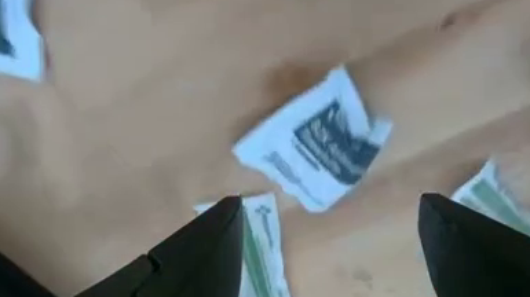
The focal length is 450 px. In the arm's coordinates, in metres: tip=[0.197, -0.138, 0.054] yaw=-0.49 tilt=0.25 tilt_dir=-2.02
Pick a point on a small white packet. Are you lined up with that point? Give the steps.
Small white packet: at (313, 142)
Spot straight below the gripper: (316, 105)
Gap right in the picture ~ -0.001 m
Gap up in the picture ~ -0.013 m
Picture right, in the arm's axes = (cos(yaw), sin(yaw)) = (cos(-0.49), sin(-0.49)) = (0.882, -0.471)
Picture up, in the arm's axes = (-sin(yaw), cos(yaw)) = (0.471, 0.882)
Move = gap right * picture right + gap up * picture up = -0.001 * (0.882, -0.471) + (-0.013) * (0.471, 0.882) = (-0.007, -0.011) m
Goal = tip + move = (0.197, -0.138) + (-0.007, -0.011) = (0.190, -0.149) m
Distance to move = sqrt((-0.007)**2 + (-0.011)**2) = 0.013 m
Lined up (within 0.02 m)? 0.013 < 0.02, so yes
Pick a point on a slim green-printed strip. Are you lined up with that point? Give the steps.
Slim green-printed strip: at (260, 268)
Spot straight below the gripper: (316, 105)
Gap right in the picture ~ -0.022 m
Gap up in the picture ~ -0.089 m
Picture right, in the arm's axes = (cos(yaw), sin(yaw)) = (cos(-0.49), sin(-0.49)) = (0.882, -0.471)
Picture up, in the arm's axes = (-sin(yaw), cos(yaw)) = (0.471, 0.882)
Move = gap right * picture right + gap up * picture up = -0.022 * (0.882, -0.471) + (-0.089) * (0.471, 0.882) = (-0.061, -0.068) m
Goal = tip + move = (0.197, -0.138) + (-0.061, -0.068) = (0.136, -0.206) m
Distance to move = sqrt((-0.061)**2 + (-0.068)**2) = 0.091 m
Lined up (within 0.02 m)? 0.091 >= 0.02, so no
